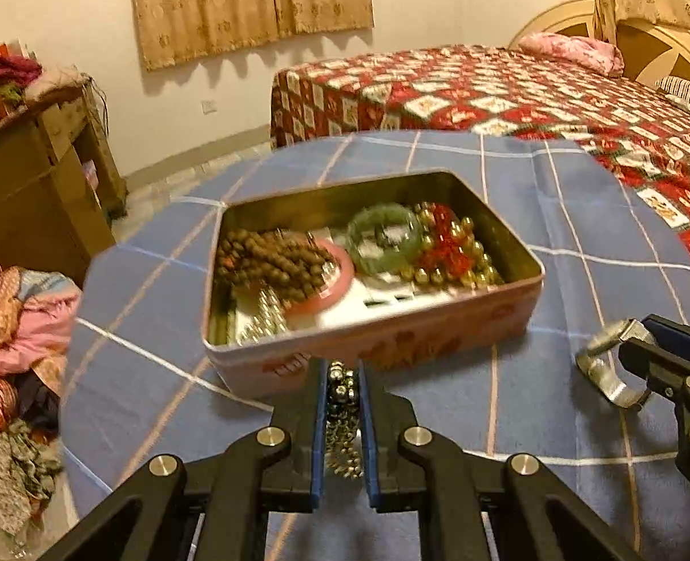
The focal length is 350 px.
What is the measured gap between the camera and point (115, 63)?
1398 mm

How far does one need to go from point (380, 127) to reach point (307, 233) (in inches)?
23.00

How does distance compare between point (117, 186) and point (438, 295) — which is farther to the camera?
point (117, 186)

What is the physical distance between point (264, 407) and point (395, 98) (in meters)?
0.714

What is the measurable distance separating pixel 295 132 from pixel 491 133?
979 millimetres

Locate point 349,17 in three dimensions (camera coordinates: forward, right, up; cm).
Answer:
(186.1, 3.8, 175.1)

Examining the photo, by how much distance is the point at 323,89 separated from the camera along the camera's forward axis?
3.062 feet

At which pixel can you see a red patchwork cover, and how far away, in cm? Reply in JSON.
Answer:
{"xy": [564, 112], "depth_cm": 55.6}

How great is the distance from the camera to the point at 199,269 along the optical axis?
27.8 centimetres

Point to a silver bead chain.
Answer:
[342,419]

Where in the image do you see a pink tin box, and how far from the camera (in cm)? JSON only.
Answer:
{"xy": [381, 351], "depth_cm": 18.7}

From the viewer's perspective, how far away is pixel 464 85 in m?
0.714

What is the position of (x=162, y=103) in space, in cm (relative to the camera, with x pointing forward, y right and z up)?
(172.2, -110.4, 107.5)

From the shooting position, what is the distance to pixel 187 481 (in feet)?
0.217

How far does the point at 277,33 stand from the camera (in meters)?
1.735

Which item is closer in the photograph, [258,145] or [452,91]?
[452,91]

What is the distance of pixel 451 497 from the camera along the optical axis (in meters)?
0.059

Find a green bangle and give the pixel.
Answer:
(384,234)

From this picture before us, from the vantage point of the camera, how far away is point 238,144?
6.984 feet

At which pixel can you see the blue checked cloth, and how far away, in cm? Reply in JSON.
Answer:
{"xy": [592, 237], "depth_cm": 27.4}

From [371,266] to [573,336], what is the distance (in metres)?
0.154

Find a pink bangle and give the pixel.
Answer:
[336,288]

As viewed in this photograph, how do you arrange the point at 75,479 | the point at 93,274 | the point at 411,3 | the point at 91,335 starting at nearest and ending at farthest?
the point at 75,479, the point at 91,335, the point at 93,274, the point at 411,3
